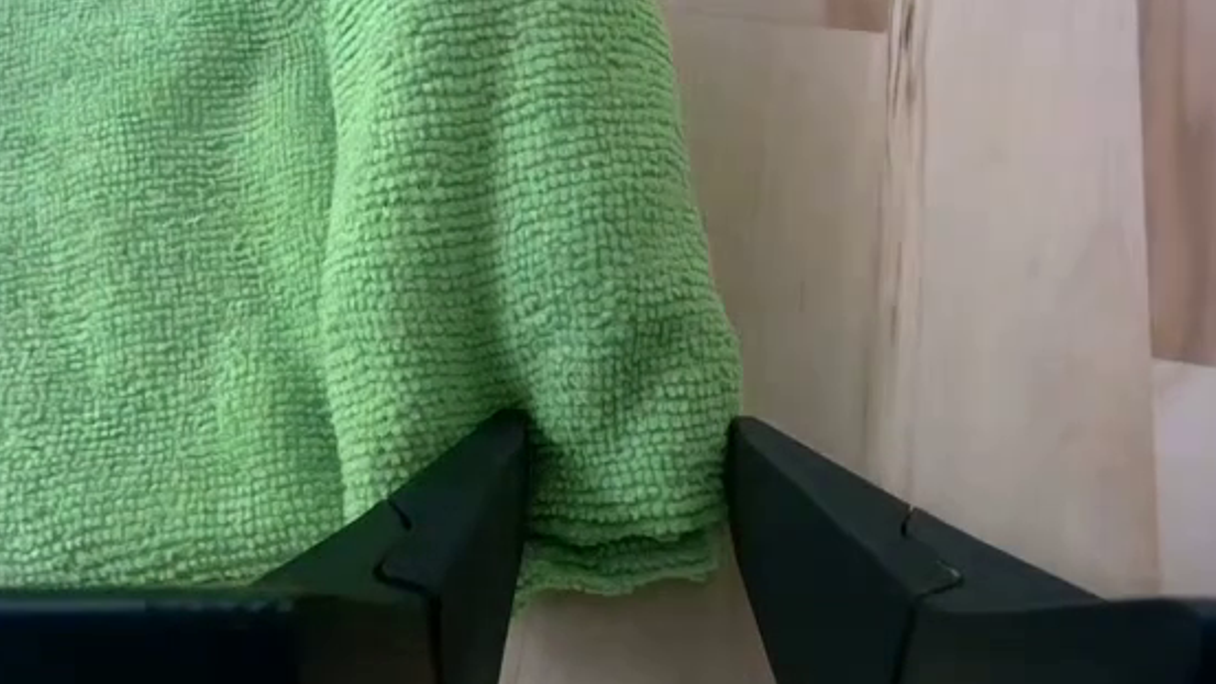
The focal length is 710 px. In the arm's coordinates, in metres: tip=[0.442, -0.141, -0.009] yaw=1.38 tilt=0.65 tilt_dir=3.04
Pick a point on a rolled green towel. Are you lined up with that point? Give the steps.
Rolled green towel: at (526, 256)
Where the gripper would land if it went straight down: (639, 452)
Gap right in the image ~ -0.015 m
Gap up in the image ~ 0.024 m
Image right, in the arm's axes = (cos(yaw), sin(yaw)) = (cos(1.38), sin(1.38)) = (0.190, 0.982)
Image up, in the arm's axes = (-sin(yaw), cos(yaw)) = (-0.982, 0.190)
Move = gap right * image right + gap up * image up = -0.015 * (0.190, 0.982) + 0.024 * (-0.982, 0.190) = (-0.026, -0.010) m
Goal = tip + move = (0.442, -0.141) + (-0.026, -0.010) = (0.416, -0.151) m
Length of the move = sqrt((-0.026)**2 + (-0.010)**2) = 0.028 m
Lined up (within 0.02 m)? 0.028 >= 0.02, so no
